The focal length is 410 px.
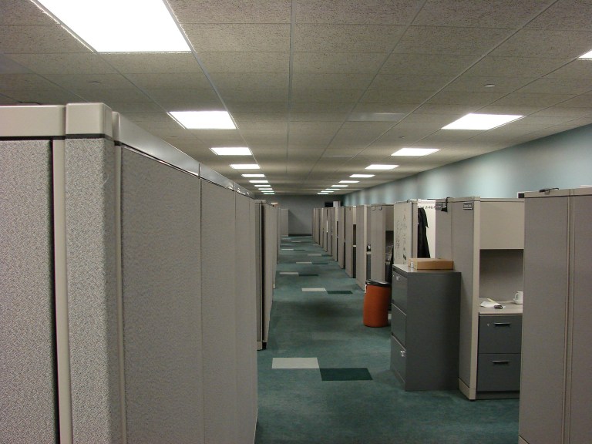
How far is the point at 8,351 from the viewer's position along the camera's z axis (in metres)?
0.44

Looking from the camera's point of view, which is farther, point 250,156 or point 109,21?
point 250,156

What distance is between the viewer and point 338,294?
698cm

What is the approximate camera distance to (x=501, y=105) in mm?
4461

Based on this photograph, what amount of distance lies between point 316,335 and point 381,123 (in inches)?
110

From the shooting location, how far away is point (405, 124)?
539cm

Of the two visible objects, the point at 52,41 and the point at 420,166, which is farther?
the point at 420,166

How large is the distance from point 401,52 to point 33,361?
3.10 metres

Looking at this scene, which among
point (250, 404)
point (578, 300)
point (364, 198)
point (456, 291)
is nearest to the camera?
point (578, 300)

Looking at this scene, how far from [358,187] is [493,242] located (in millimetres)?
14616

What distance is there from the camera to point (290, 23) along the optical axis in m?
2.57

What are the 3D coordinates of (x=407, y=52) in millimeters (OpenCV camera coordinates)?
(819, -1245, 3012)

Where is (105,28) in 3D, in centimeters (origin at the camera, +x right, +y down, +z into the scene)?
(-123, -125, 264)

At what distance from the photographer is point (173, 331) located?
0.66 meters

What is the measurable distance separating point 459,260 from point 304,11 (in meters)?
2.18

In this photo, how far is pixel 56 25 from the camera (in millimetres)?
2592

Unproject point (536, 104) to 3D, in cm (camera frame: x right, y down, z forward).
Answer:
(257, -125, 437)

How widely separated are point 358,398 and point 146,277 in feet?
9.44

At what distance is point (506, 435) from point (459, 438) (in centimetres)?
31

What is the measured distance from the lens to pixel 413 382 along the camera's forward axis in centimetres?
321

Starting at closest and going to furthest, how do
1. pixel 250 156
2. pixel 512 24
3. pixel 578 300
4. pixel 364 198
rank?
pixel 578 300
pixel 512 24
pixel 250 156
pixel 364 198

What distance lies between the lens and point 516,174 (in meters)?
6.84

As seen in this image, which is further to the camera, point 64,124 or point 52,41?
point 52,41
